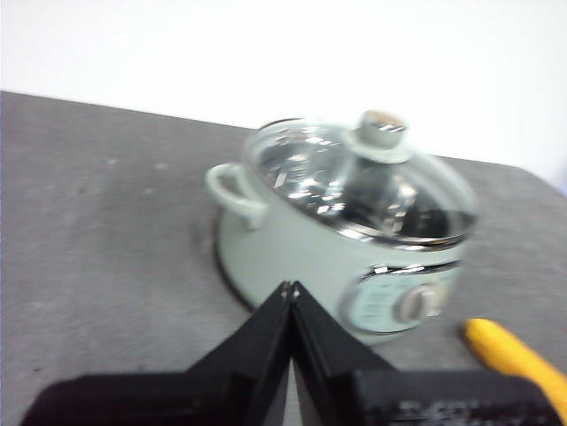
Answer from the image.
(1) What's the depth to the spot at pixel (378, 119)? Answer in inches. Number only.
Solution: 14.6
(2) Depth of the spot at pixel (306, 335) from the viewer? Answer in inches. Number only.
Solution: 3.7
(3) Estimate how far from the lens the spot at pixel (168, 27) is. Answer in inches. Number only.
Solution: 26.9
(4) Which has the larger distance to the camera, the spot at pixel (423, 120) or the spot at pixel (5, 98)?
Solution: spot at pixel (423, 120)
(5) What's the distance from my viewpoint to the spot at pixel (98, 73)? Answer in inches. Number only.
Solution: 27.4
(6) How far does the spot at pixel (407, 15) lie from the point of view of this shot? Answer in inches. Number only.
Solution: 30.3
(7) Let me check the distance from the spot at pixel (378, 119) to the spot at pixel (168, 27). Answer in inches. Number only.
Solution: 18.9
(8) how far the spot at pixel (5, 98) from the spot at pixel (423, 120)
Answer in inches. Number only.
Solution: 32.1
